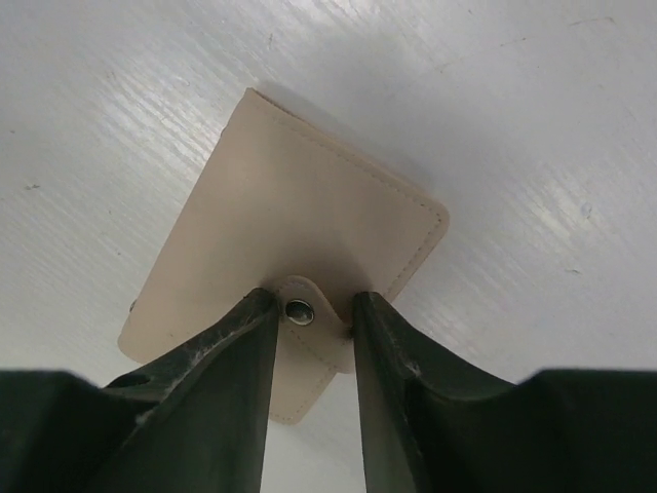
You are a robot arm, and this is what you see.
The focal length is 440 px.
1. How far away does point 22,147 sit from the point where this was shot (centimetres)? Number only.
14.8
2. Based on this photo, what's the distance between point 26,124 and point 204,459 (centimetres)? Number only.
13.5
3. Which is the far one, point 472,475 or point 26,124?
point 26,124
